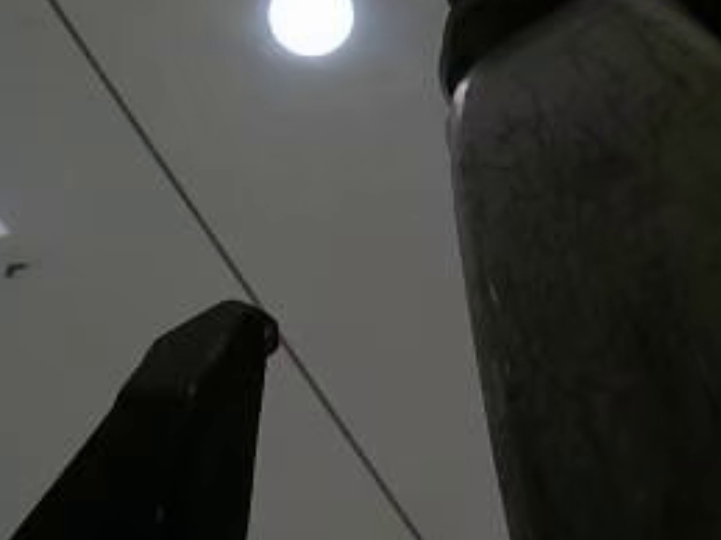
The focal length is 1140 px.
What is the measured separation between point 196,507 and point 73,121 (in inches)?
22.51

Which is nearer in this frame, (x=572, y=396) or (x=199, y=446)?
(x=199, y=446)

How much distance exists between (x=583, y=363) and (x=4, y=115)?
550 mm

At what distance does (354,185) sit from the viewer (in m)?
0.645

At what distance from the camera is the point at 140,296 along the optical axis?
669mm

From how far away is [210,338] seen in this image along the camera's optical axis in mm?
100

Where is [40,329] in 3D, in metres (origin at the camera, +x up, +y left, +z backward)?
(-0.034, 0.186, -0.679)

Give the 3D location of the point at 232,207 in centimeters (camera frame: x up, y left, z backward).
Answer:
(3.7, 7.2, -65.4)

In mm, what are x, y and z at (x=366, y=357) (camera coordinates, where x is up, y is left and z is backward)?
(-51, -4, -688)

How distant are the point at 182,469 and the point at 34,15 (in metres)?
0.576

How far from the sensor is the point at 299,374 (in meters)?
0.694

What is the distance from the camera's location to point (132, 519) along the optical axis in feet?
0.264

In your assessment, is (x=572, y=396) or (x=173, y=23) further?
(x=173, y=23)

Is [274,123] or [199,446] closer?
[199,446]

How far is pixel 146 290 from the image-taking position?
26.29 inches

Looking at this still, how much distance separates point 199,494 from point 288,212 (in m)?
0.567

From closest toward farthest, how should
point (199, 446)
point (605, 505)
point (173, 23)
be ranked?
point (199, 446)
point (605, 505)
point (173, 23)

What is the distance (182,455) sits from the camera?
0.280 ft

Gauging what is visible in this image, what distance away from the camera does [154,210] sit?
649 millimetres

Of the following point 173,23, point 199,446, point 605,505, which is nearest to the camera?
point 199,446

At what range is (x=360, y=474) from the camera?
28.30 inches

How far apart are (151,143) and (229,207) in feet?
0.185

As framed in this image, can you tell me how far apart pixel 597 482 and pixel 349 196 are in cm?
52.9
